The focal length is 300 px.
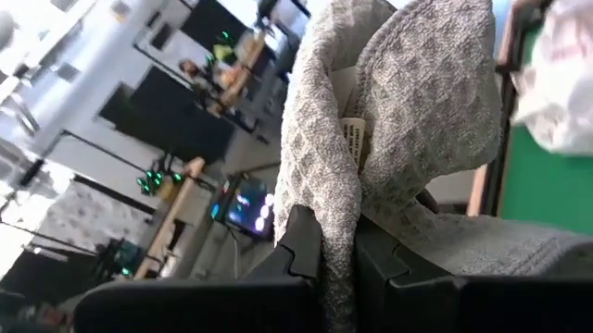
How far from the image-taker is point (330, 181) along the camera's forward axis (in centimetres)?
9.0

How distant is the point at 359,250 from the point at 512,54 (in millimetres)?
724

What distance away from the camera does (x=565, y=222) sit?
406 mm

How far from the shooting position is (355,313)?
0.077 meters

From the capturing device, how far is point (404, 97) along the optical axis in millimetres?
104

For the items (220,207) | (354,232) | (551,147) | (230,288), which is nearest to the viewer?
(230,288)

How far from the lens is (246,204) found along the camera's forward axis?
2.711 metres

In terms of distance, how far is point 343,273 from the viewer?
0.079 m

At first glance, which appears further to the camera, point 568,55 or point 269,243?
point 269,243

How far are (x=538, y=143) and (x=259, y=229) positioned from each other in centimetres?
244.6

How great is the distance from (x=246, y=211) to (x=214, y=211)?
0.948ft

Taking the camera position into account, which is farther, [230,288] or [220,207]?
[220,207]

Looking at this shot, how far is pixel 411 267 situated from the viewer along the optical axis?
62mm

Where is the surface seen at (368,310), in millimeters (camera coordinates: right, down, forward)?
(16, 32, 67)

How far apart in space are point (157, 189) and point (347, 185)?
3100mm

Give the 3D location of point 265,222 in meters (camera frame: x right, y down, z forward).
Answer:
(-0.310, 0.490, 2.767)

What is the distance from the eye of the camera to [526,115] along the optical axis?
476mm
